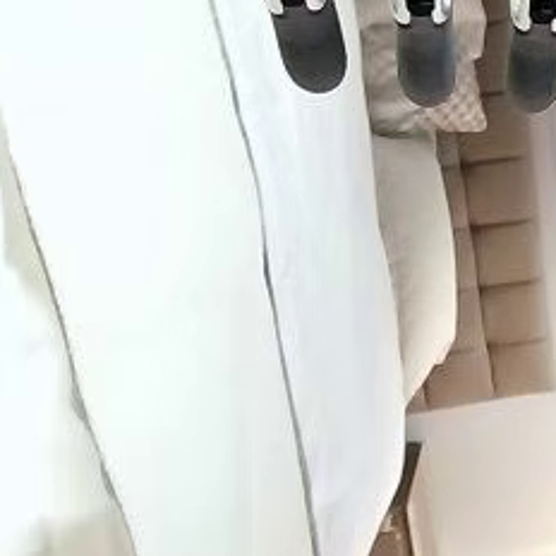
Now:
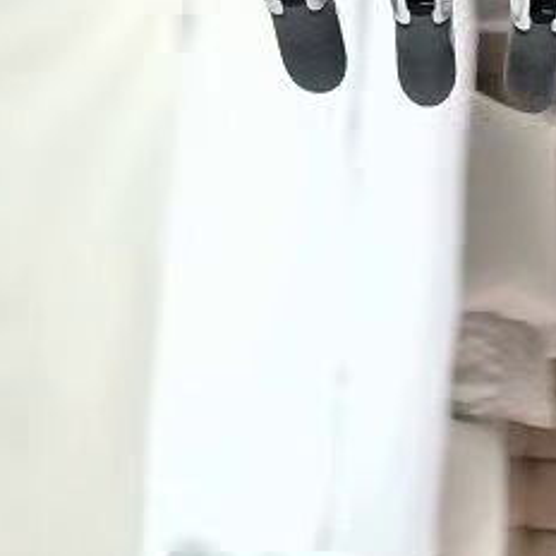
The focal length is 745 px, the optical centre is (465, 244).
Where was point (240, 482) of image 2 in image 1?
[148, 219]
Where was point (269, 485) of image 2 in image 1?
[184, 218]
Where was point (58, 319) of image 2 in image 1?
out of view
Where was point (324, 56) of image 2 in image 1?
on the gripper
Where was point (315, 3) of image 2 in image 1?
on the gripper
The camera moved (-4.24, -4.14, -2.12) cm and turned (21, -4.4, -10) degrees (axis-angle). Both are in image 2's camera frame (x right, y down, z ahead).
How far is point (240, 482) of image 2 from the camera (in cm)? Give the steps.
In image 1: (148, 219)
Lens distortion: small
Corrected for the turn = (148, 219) rotated by (-21, 4.4, 10) degrees = (187, 444)
Disparity in x = 187 − 240 = -53 px
Pixels from centre = 187 − 465 = -278 px
Depth = (focal length × move right − pixels from centre × move ahead) ÷ disparity = (745 × (-4.24) − (-278) × (-2.12)) ÷ (-53) = (-3158.8 − 589.36) ÷ (-53) = -3748.16 ÷ (-53) = 70.7 cm
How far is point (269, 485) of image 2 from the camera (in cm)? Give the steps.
In image 1: (184, 218)
Lens distortion: small
Corrected for the turn = (184, 218) rotated by (-21, 4.4, 10) degrees = (222, 450)
Disparity in x = 222 − 269 = -47 px
Pixels from centre = 222 − 465 = -243 px
Depth = (focal length × move right − pixels from centre × move ahead) ÷ disparity = (745 × (-4.24) − (-243) × (-2.12)) ÷ (-47) = (-3158.8 − 515.16) ÷ (-47) = -3673.96 ÷ (-47) = 78.2 cm
